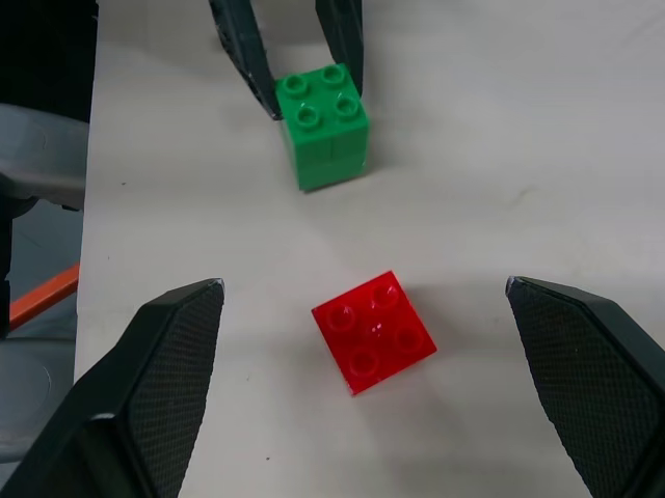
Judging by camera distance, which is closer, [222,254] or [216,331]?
[216,331]

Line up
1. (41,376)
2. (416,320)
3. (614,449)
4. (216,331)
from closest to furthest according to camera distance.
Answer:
(614,449), (216,331), (416,320), (41,376)

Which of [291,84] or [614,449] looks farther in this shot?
[291,84]

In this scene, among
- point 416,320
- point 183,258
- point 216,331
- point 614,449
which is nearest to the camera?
point 614,449

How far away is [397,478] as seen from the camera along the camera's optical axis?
0.14 m

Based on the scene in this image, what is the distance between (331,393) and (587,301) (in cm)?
9.4

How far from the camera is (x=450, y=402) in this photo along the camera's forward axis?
0.466 ft

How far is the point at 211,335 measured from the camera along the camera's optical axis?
0.304 feet

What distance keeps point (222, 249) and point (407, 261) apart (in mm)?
77

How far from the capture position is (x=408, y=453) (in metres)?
0.14

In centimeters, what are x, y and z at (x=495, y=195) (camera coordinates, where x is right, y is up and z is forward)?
(7.3, 2.3, 17.7)

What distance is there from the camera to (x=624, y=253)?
16.5 centimetres

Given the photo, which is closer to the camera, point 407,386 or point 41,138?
point 407,386

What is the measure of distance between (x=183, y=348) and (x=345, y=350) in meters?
0.06

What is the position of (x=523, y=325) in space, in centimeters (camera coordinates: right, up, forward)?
(4.6, -1.8, 9.5)

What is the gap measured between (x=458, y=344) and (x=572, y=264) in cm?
6.1

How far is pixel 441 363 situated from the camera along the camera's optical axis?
0.15 m

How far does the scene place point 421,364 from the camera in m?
0.15

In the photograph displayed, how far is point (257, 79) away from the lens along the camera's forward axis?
0.506 ft

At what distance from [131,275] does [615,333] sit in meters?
0.16

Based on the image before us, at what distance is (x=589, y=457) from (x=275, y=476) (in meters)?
0.10

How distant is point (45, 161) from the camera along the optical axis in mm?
369

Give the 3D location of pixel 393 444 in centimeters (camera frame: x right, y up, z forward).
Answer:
(2.3, -6.7, 13.9)
